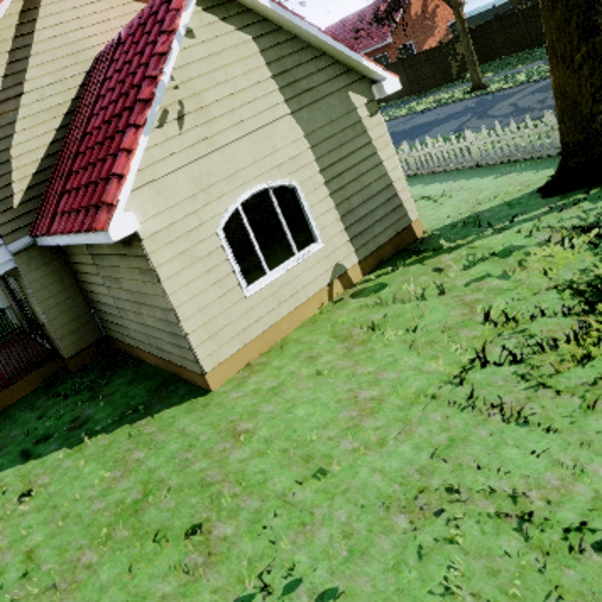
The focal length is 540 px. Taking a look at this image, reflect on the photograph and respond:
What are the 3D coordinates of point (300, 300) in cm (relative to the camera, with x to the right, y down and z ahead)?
(-7, -7, 1026)

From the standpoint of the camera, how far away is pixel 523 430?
20.6 feet

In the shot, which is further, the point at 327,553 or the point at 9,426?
the point at 9,426

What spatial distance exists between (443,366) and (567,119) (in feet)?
20.6

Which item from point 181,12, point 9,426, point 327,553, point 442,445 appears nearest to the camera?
point 327,553

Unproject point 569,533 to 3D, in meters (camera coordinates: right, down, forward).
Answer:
(2.10, 1.82, 5.14)

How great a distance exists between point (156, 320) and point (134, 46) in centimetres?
516

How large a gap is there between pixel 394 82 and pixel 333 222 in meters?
3.26

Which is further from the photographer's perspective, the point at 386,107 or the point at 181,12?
the point at 386,107

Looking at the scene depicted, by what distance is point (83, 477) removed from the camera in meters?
8.36

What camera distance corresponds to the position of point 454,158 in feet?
52.3

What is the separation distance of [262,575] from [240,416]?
9.25 ft

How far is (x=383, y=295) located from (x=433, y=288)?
906 millimetres

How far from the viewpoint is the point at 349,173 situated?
10.8 meters

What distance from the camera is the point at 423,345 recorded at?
27.1 feet

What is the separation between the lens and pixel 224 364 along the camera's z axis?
9359 mm

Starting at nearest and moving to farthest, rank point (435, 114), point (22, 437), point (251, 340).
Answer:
1. point (251, 340)
2. point (22, 437)
3. point (435, 114)

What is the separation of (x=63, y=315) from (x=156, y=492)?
645 cm

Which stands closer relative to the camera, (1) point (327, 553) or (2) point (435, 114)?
(1) point (327, 553)

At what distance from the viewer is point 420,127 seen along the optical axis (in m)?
24.8

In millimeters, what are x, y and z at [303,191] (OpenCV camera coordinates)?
(16, -2082, 10124)

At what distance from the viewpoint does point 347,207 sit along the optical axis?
10.8m

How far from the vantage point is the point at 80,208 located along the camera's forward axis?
29.2ft
